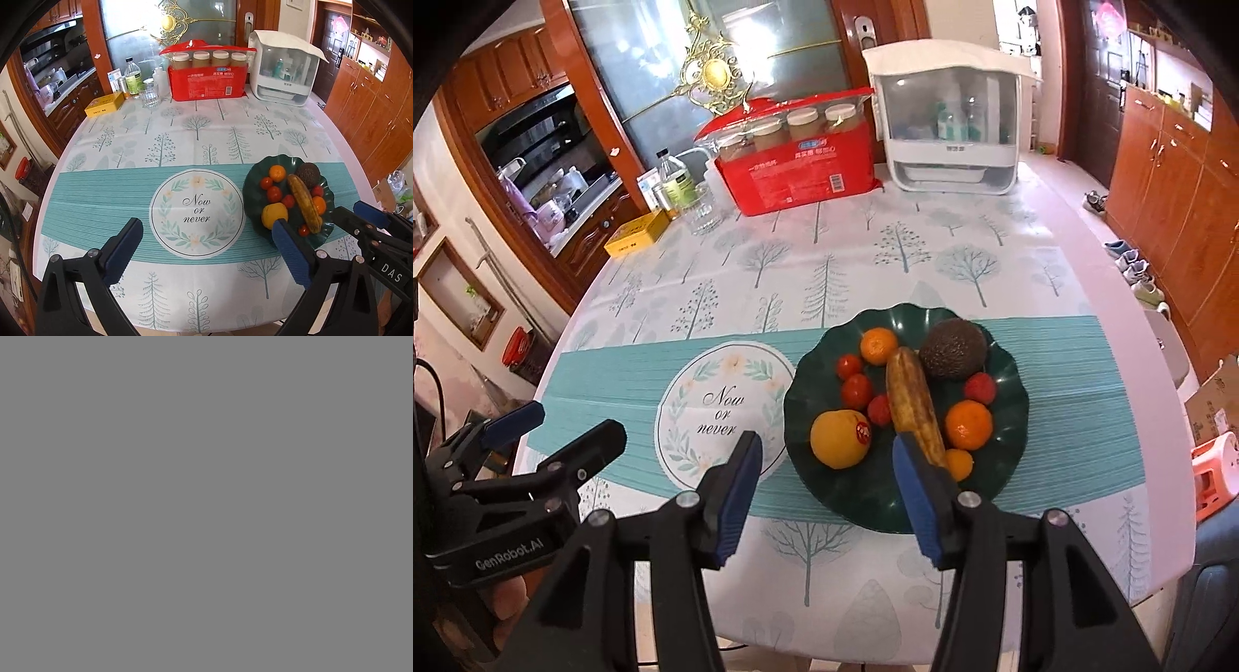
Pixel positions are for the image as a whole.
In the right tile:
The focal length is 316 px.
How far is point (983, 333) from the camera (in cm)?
31.0
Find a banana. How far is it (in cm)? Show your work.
Location: (914, 404)
Opposite edges: (891, 416), (933, 405)
Size in the image = √((933 − 891)² + (416 − 405)²) = 43 px
Real size ≈ 3.6 cm
Depth = focal length × real size ÷ size in the image = 316 × 3.6 ÷ 43 = 26.5 cm
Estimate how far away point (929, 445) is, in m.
0.228
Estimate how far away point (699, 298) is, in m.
0.492
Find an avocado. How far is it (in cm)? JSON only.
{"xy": [953, 346], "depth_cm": 27.9}
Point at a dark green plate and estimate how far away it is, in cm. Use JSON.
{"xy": [806, 383], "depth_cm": 33.2}
